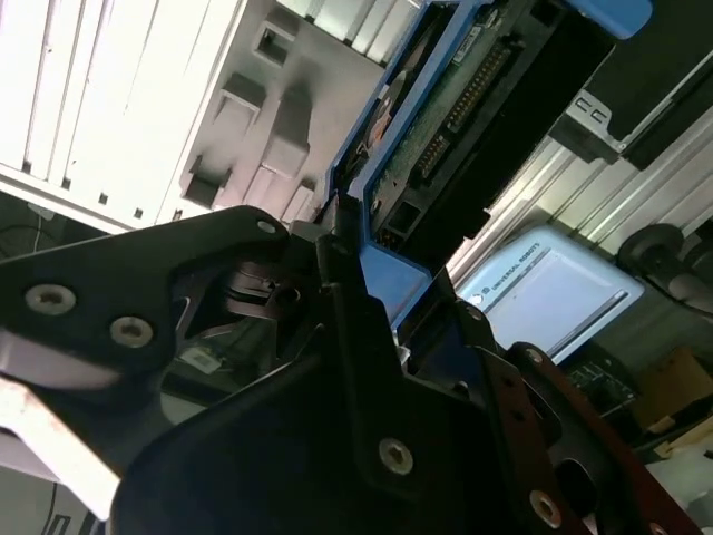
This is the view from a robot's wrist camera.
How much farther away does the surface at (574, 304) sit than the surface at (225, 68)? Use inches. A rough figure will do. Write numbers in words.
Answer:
seven inches
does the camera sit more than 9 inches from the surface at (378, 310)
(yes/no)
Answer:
no
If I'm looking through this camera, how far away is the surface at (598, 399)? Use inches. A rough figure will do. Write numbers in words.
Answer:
eighty inches
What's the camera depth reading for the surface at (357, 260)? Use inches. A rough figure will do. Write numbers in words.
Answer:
five inches
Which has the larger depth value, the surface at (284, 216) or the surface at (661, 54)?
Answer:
the surface at (284, 216)
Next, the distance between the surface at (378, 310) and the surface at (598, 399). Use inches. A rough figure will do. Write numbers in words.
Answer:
ninety-two inches
